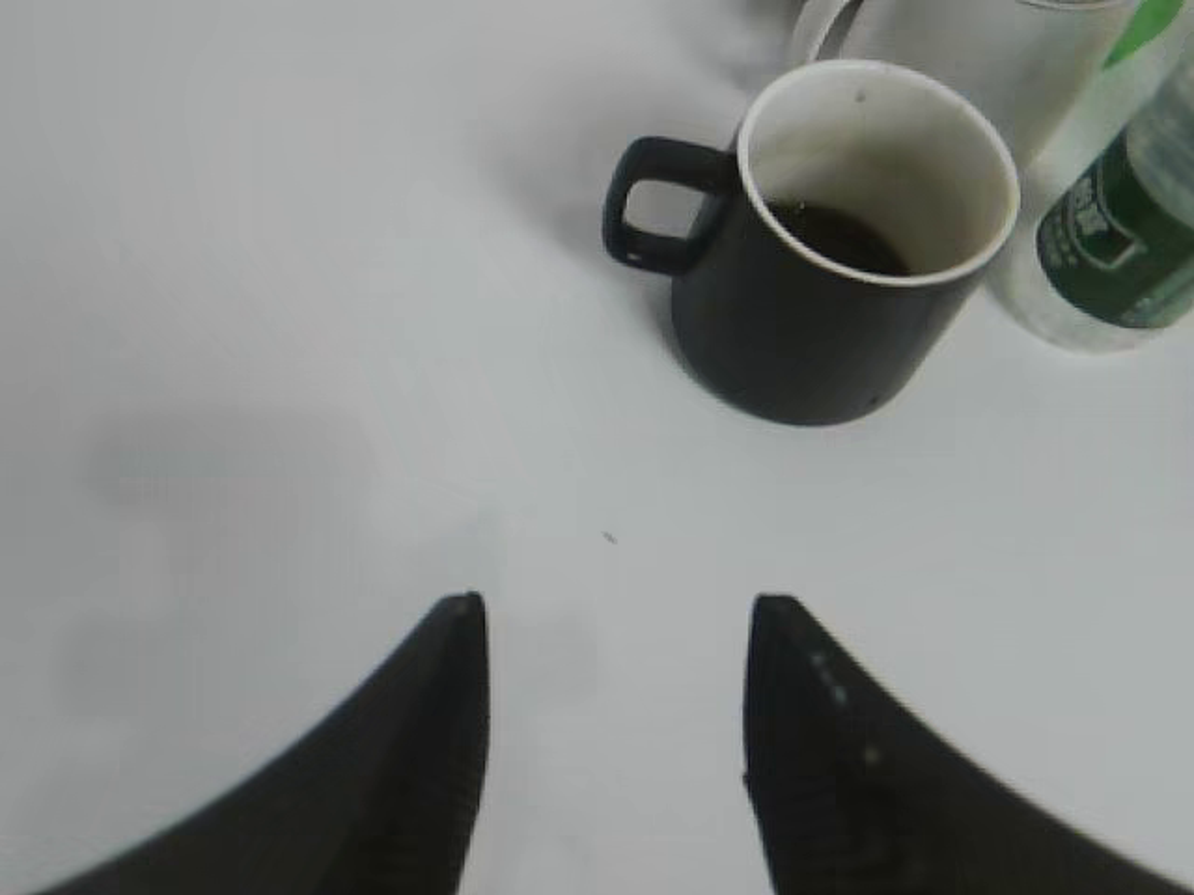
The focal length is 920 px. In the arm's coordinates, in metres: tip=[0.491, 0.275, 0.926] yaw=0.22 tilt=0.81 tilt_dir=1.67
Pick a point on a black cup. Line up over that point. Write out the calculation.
Black cup: pixel (806, 336)
Spot straight below the gripper: (538, 771)
Offset right in the picture: about 0.072 m
Offset up in the picture: about 0.117 m
Picture right, in the arm's axes = (cos(yaw), sin(yaw)) = (cos(0.22), sin(0.22)) = (0.976, 0.218)
Picture up, in the arm's axes = (-sin(yaw), cos(yaw)) = (-0.218, 0.976)
Move = offset right * picture right + offset up * picture up = 0.072 * (0.976, 0.218) + 0.117 * (-0.218, 0.976) = (0.045, 0.130) m
New position = tip + move = (0.491, 0.275) + (0.045, 0.130) = (0.536, 0.405) m
Length of the move = sqrt(0.045^2 + 0.130^2) = 0.138 m
Lined up to begin with (within 0.02 m)? 0.138 >= 0.02, so no
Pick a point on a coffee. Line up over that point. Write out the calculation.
Coffee: pixel (834, 234)
Spot straight below the gripper: (538, 771)
Offset right in the picture: about 0.096 m
Offset up in the picture: about 0.174 m
Picture right, in the arm's axes = (cos(yaw), sin(yaw)) = (cos(0.22), sin(0.22)) = (0.976, 0.218)
Picture up, in the arm's axes = (-sin(yaw), cos(yaw)) = (-0.218, 0.976)
Move = offset right * picture right + offset up * picture up = 0.096 * (0.976, 0.218) + 0.174 * (-0.218, 0.976) = (0.056, 0.191) m
New position = tip + move = (0.491, 0.275) + (0.056, 0.191) = (0.547, 0.466) m
Length of the move = sqrt(0.056^2 + 0.191^2) = 0.199 m
Lined up to begin with (within 0.02 m)? 0.199 >= 0.02, so no
